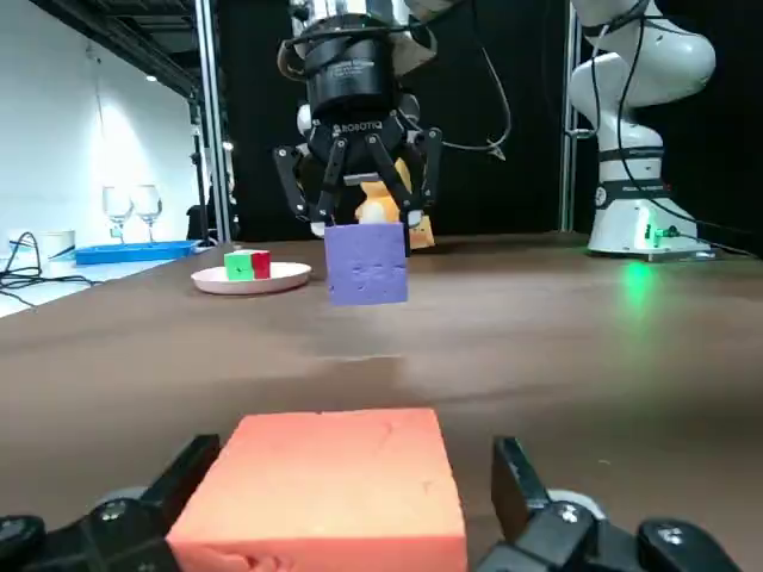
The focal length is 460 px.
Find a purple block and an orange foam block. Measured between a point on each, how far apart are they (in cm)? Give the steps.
Purple block: at (366, 262), depth: about 31.8 cm
Orange foam block: at (305, 491), depth: about 11.1 cm
Offset in the image plane: about 6.9 cm
Depth offset = 31.8 - 11.1 = 20.7 cm
Distance = sqrt(offset in the image plane^2 + depth offset^2) = sqrt(6.9^2 + 20.7^2) = 21.8 cm
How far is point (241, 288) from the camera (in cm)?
65.6
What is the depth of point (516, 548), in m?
0.078
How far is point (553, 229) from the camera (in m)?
1.601
